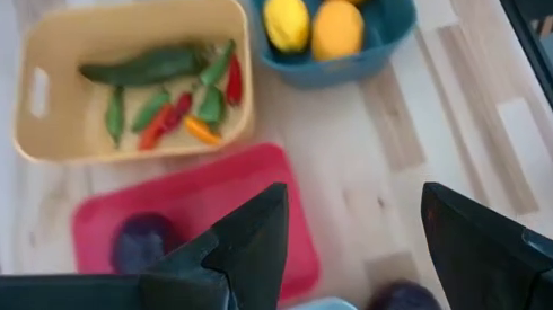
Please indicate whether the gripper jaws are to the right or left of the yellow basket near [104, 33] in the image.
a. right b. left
a
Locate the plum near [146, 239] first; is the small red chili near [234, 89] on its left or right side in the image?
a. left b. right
b
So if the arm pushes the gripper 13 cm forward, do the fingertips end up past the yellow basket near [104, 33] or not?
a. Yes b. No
b
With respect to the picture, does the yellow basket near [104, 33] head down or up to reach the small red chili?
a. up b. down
b
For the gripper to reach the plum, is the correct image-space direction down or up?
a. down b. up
a
